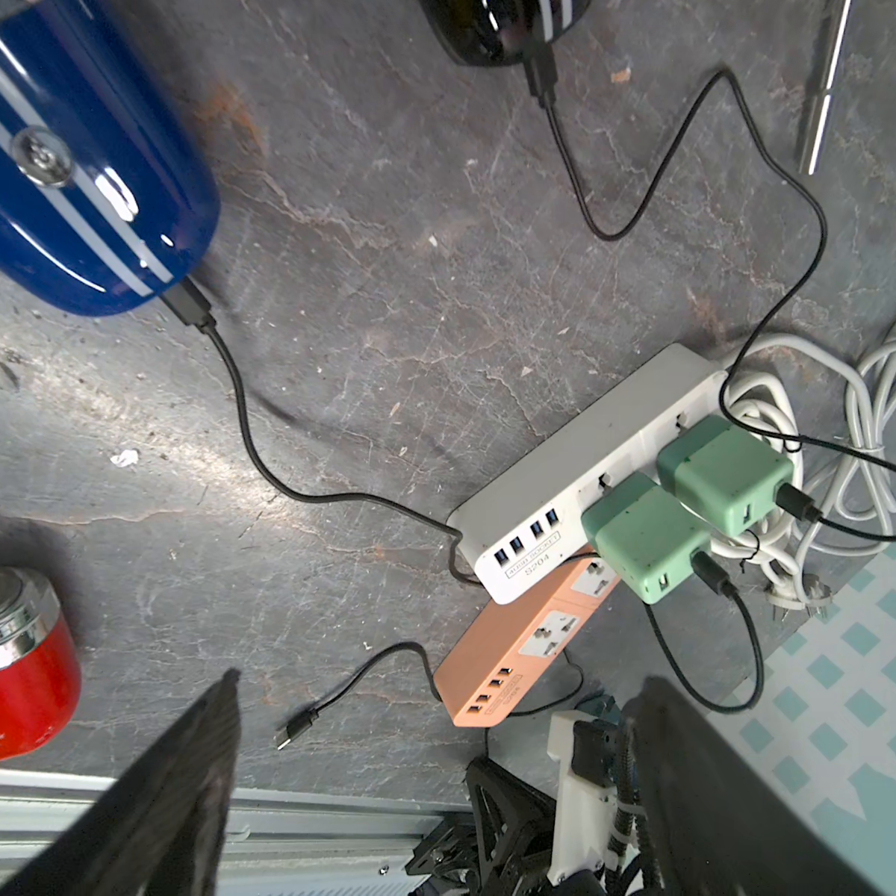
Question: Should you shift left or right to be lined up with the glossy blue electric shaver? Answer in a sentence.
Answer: For alignment with the glossy blue electric shaver, the direction of travel is left.

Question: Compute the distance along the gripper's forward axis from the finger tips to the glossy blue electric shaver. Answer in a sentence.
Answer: The along-axis distance from the fingertips to the glossy blue electric shaver works out to 5.4 cm.

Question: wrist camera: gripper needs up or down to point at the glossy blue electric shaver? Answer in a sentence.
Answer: In the wrist camera frame, the gripper points at the glossy blue electric shaver by going up.

